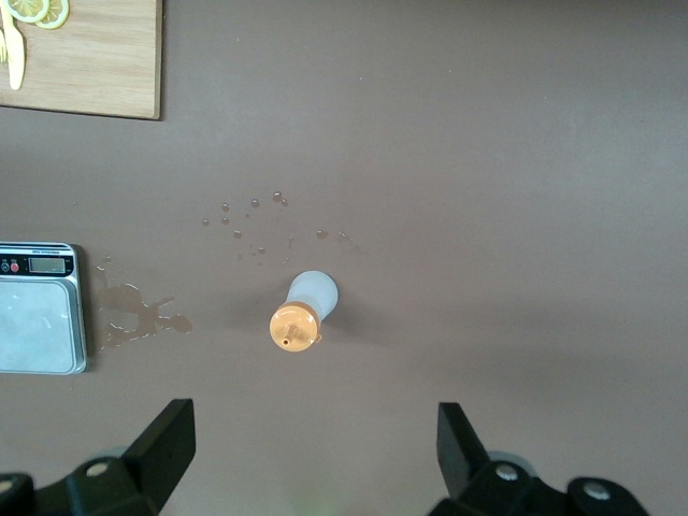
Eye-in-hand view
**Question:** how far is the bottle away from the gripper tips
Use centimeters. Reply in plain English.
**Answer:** Estimated at 29.1 cm.

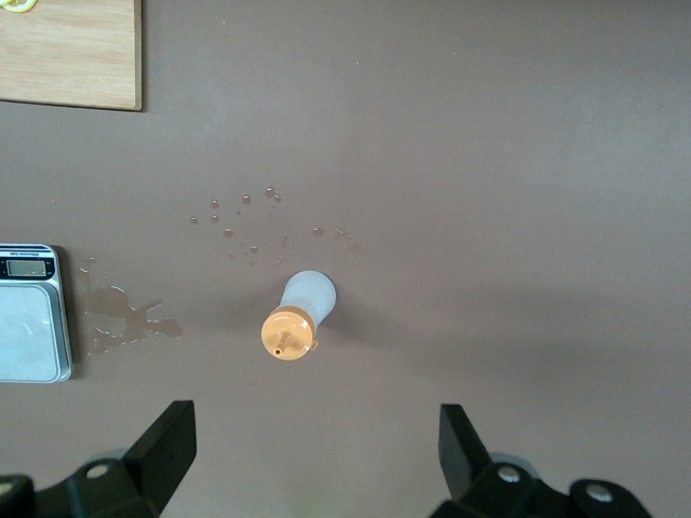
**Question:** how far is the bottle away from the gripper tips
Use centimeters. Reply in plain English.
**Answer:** Estimated at 26.0 cm.

